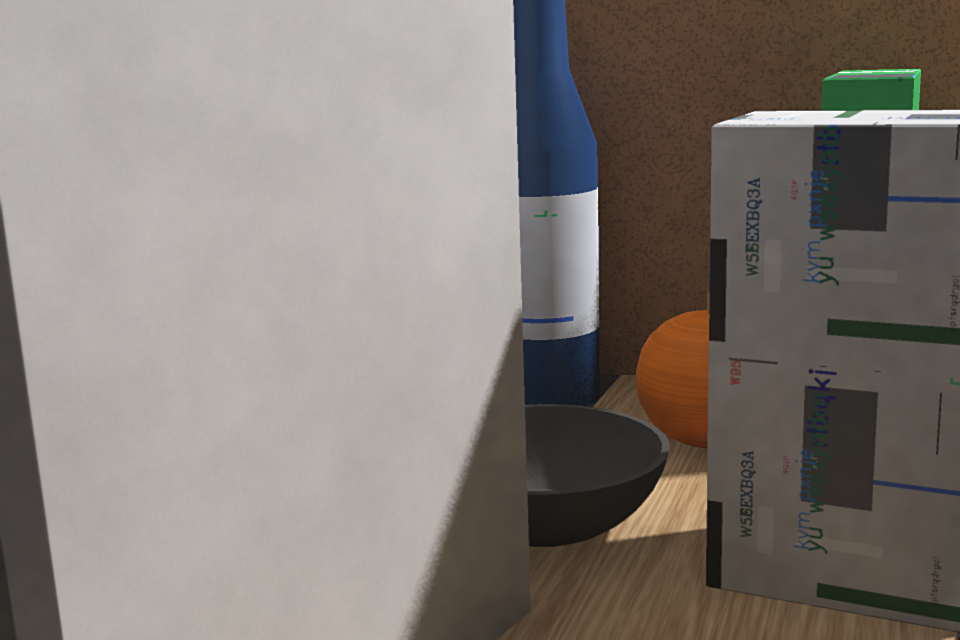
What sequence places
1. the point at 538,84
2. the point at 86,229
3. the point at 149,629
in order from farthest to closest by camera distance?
the point at 538,84
the point at 149,629
the point at 86,229

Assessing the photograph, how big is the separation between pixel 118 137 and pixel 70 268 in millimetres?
28

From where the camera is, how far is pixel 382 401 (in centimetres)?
30.8

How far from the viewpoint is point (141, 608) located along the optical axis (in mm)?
245

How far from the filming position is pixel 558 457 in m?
0.49

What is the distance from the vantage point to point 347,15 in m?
0.28

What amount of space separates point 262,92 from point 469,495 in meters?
0.15

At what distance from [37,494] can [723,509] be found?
0.803ft

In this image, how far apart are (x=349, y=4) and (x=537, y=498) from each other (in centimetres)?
19.6

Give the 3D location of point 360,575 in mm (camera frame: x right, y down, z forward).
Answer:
(-33, 70, 308)

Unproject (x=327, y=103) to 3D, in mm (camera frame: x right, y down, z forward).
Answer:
(-38, -53, 277)

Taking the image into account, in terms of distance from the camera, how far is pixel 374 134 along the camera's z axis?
0.960 feet

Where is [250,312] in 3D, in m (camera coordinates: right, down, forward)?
(-0.054, -0.002, 0.262)

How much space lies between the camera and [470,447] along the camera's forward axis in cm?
34.7

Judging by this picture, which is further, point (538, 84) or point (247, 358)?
point (538, 84)

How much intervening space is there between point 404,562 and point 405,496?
20 mm

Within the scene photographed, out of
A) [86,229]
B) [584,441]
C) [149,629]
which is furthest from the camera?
[584,441]

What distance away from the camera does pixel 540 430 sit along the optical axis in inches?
19.56

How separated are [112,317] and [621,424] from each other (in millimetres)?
289

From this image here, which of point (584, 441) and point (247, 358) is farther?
point (584, 441)

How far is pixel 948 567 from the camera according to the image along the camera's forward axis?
0.36 metres

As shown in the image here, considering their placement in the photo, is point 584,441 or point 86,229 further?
point 584,441

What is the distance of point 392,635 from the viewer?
0.32 meters
